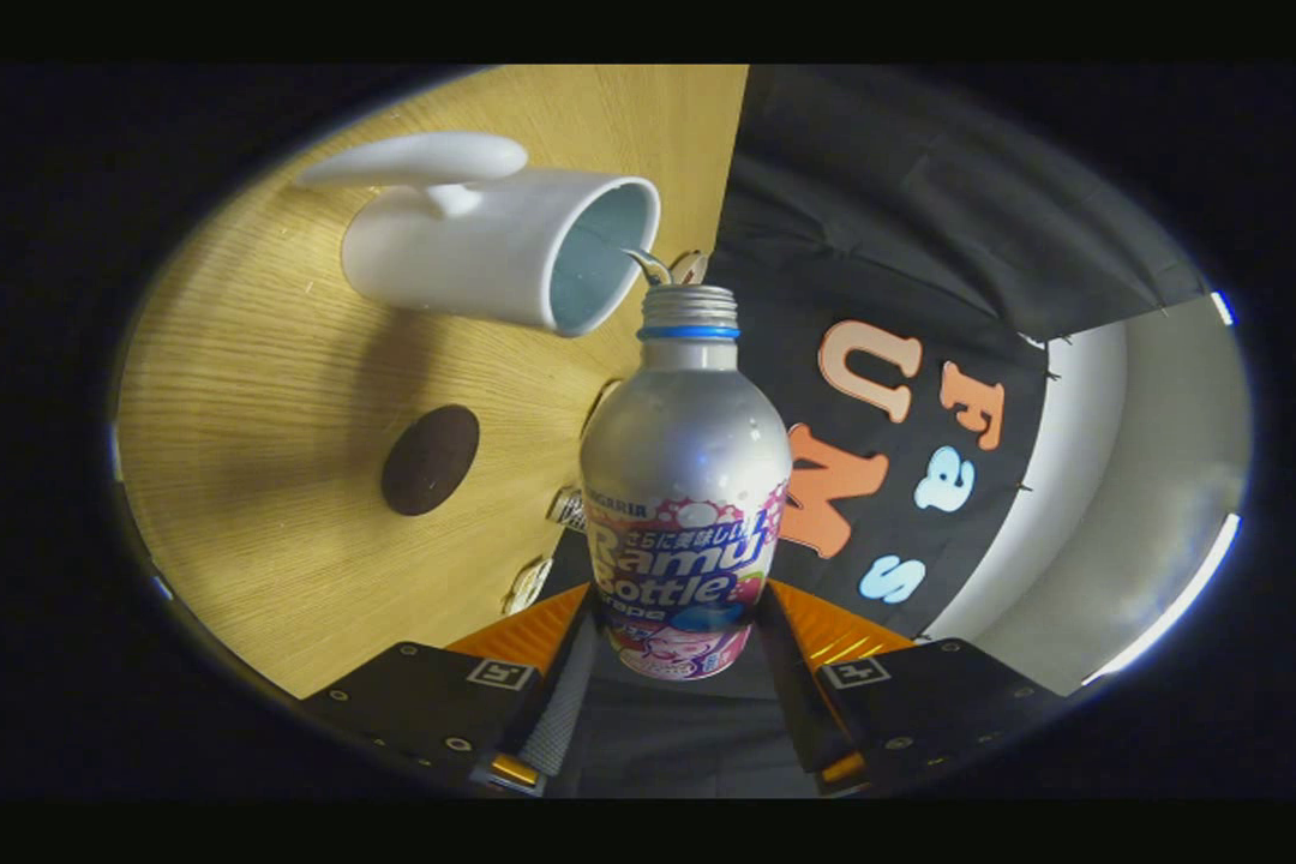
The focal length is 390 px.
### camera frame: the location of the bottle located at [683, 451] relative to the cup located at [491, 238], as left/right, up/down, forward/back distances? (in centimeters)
Right 5.5 centimeters, down 7.1 centimeters, forward 0.2 centimeters

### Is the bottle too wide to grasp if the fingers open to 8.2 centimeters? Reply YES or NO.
NO

